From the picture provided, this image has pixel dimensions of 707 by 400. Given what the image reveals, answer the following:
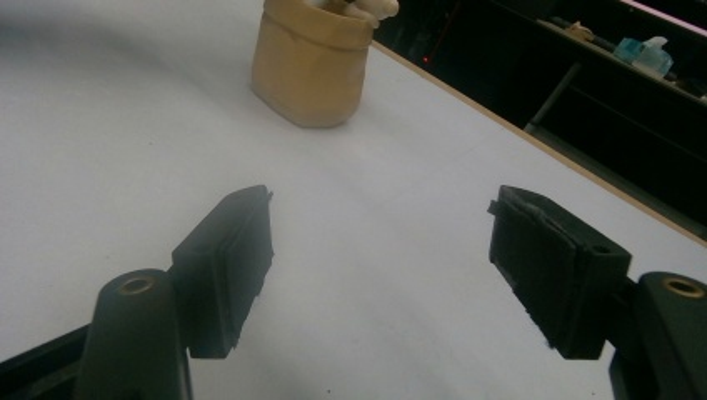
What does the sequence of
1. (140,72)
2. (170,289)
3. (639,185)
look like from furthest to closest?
(639,185)
(140,72)
(170,289)

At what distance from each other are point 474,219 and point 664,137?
59.75 inches

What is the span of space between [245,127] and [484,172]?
0.196 metres

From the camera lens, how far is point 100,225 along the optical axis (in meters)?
0.145

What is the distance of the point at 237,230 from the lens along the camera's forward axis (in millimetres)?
77

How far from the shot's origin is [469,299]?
186 mm

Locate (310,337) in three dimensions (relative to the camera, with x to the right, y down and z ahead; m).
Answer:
(-0.016, 0.053, 0.141)

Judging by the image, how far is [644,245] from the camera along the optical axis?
1.002 feet

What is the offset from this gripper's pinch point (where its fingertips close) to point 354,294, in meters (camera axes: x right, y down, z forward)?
(-0.008, 0.034, 0.051)

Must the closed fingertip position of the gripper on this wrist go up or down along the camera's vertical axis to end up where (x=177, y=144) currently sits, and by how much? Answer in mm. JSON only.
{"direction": "up", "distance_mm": 40}

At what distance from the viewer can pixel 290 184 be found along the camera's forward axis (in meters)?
0.207

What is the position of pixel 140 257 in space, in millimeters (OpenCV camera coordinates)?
(-83, 22, 141)

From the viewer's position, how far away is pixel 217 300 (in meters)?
0.069

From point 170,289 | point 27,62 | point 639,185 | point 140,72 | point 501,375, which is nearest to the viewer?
point 170,289

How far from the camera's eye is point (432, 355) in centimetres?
15.3

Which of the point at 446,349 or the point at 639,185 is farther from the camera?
the point at 639,185

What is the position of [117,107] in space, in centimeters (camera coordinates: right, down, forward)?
(-13.4, -5.4, 20.6)

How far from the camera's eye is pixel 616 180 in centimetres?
143.1

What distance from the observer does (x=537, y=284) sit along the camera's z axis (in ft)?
0.275

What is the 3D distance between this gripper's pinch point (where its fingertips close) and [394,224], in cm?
10.0

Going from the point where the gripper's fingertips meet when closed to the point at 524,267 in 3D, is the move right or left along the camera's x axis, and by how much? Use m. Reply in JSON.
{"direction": "right", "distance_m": 0.034}

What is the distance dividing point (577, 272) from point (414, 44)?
198.1cm

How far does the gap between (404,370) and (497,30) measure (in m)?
1.679

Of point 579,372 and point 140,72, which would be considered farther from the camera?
point 140,72

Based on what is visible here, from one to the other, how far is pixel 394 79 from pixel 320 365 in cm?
34.8

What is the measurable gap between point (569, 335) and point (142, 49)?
1.017 feet

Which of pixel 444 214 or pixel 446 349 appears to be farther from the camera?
pixel 444 214
